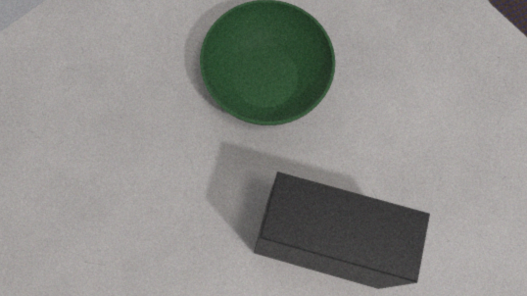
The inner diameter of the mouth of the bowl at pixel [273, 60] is 8.4cm.
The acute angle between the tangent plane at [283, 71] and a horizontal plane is 0 deg.
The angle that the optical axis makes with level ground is 74 deg.
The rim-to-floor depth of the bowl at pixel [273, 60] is 2.8cm.
